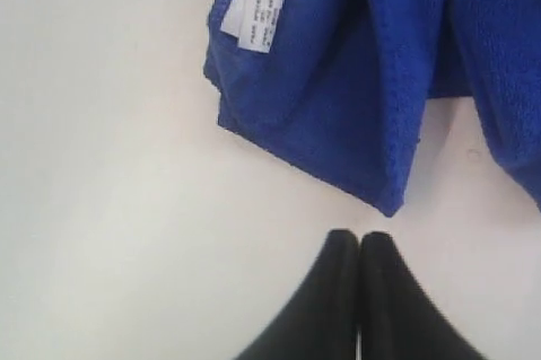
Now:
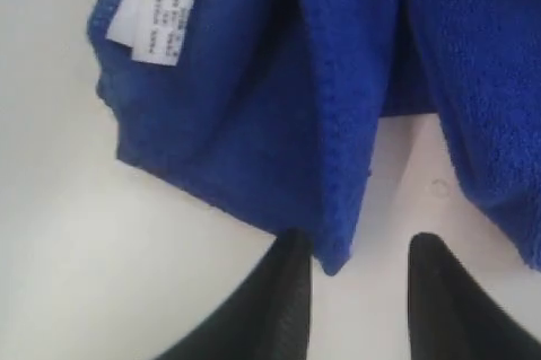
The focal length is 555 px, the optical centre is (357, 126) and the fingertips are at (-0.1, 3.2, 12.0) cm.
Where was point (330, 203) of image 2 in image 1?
[390, 159]
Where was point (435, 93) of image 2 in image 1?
[471, 79]
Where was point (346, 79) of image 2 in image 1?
[403, 66]
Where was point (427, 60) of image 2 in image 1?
[465, 53]
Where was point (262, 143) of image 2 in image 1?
[334, 114]
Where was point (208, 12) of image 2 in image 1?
[294, 12]
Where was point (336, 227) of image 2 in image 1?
[392, 179]
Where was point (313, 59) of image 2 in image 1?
[379, 49]
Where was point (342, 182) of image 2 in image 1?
[399, 144]
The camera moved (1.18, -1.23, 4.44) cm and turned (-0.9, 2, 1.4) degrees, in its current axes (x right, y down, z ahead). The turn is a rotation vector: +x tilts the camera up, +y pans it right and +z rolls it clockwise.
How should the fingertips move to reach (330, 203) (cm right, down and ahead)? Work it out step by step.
In image 1: (390, 159)
Lens distortion: small
Without the rotation = (390, 159) rotated by (0.9, -2, -1.4) degrees = (371, 150)
Parallax in y = 150 - 203 = -53 px
Pixels from centre = 150 - 126 = 24 px
Depth = (focal length * move down - pixels from centre * move ahead) / parallax = (555 * (-1.23) - 24 * 4.44) / (-53) = (-682.65 - 106.56) / (-53) = -789.21 / (-53) = 14.9 cm
Right of the camera = (x - centre x) * depth / focal length = (330 - 357) * 14.9 / 555 = -0.7 cm
Down from the camera = (y - centre y) * depth / focal length = (203 - 126) * 14.9 / 555 = 2.1 cm
Offset = (right, down, depth) - fingertips = (-0.7, 2.1, 14.9) - (-0.1, 3.2, 12.0) = (-0.6, -1.1, 2.9) cm
Between the fingers? no
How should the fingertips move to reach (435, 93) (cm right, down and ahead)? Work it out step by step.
In image 1: (471, 79)
Lens distortion: small
Without the rotation = (471, 79) rotated by (0.9, -2, -1.4) degrees = (450, 68)
Parallax in y = 68 - 93 = -25 px
Pixels from centre = 68 - 126 = -58 px
Depth = (focal length * move down - pixels from centre * move ahead) / parallax = (555 * (-1.23) - (-58) * 4.44) / (-25) = (-682.65 - (-257.52)) / (-25) = -425.13 / (-25) = 17.0 cm
Right of the camera = (x - centre x) * depth / focal length = (435 - 357) * 17.0 / 555 = 2.4 cm
Down from the camera = (y - centre y) * depth / focal length = (93 - 126) * 17.0 / 555 = -1.0 cm
Offset = (right, down, depth) - fingertips = (2.4, -1.0, 17.0) - (-0.1, 3.2, 12.0) = (2.5, -4.2, 5.0) cm
Between the fingers? no
